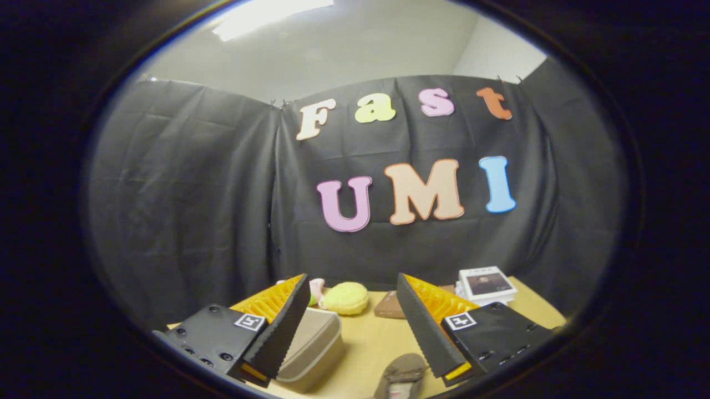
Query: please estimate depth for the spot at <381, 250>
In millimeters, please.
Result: 868 mm
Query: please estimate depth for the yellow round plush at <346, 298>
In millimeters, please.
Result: 534 mm
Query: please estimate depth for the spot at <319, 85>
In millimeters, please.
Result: 1101 mm
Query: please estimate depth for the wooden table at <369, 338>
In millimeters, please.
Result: 392 mm
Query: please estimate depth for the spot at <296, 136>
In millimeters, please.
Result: 1074 mm
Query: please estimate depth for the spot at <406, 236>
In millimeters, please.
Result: 835 mm
